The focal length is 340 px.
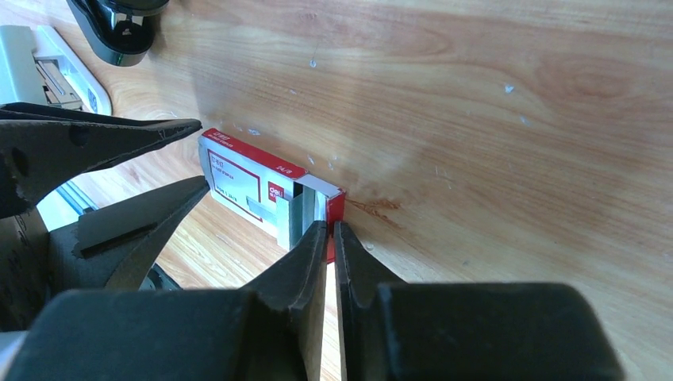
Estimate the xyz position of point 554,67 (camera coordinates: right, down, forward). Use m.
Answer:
(0.053, -0.029, 0.080)

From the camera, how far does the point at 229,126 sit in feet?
0.59

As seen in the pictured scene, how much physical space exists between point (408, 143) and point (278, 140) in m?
0.07

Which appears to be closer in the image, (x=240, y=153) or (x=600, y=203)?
(x=600, y=203)

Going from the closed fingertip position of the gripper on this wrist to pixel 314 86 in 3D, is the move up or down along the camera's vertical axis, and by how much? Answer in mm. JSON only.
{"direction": "up", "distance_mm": 57}

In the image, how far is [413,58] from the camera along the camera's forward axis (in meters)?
0.10

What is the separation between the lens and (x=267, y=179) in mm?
155

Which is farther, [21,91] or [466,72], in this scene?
[21,91]

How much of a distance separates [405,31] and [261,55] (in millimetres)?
68

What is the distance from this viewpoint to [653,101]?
0.07 meters

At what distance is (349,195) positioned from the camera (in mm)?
141

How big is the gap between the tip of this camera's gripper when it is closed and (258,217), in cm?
3.9

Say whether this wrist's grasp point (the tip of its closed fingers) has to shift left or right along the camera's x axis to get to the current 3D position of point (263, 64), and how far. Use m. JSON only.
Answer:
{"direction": "left", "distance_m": 0.024}

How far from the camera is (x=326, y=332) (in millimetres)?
195

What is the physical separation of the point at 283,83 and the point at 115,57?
0.356 ft

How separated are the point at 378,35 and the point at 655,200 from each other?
83 millimetres

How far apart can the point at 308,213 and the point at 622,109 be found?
4.37 inches

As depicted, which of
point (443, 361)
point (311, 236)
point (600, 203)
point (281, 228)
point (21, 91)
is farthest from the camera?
point (21, 91)

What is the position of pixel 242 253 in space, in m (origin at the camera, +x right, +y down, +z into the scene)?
(-0.060, 0.043, 0.227)

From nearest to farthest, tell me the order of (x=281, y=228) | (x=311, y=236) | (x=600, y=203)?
(x=600, y=203), (x=311, y=236), (x=281, y=228)

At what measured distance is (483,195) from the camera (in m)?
0.10

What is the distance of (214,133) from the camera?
17.8 cm

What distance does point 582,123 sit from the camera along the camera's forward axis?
0.266ft

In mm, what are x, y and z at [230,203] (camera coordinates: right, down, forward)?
(-56, 8, 185)

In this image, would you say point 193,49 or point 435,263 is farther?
point 193,49

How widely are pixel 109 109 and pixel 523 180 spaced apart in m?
0.30

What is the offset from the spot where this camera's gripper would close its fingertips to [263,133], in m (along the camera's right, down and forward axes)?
(-0.027, -0.044, 0.014)
